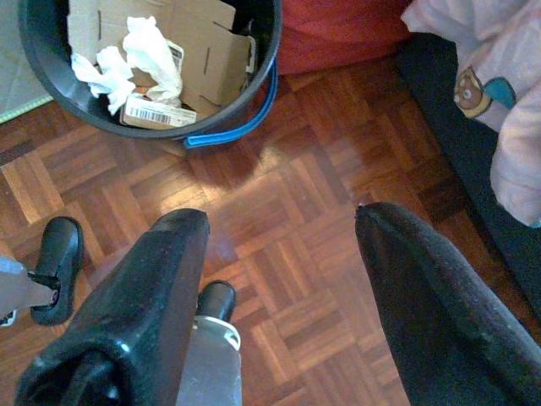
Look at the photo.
Please report the distance between the lens and the spot at pixel 381,249. Round it. Reply in plain English. About 3 in from the camera.
closer to camera: the spot at pixel 114,87 or the spot at pixel 205,163? Reply in plain English. The spot at pixel 114,87 is nearer.
Is the spot at pixel 459,254 less than 2 in away from where the picture was taken? No.
Is the spot at pixel 14,268 in front of the spot at pixel 255,189, as seen from the camera? Yes.
I want to know how far the spot at pixel 381,249 is from the spot at pixel 373,196. Round it. Reply in plain English. I get 24 in.
Find the distance between the spot at pixel 373,196 and the camera. Round it. Reply in plain English. Close to 26 in.
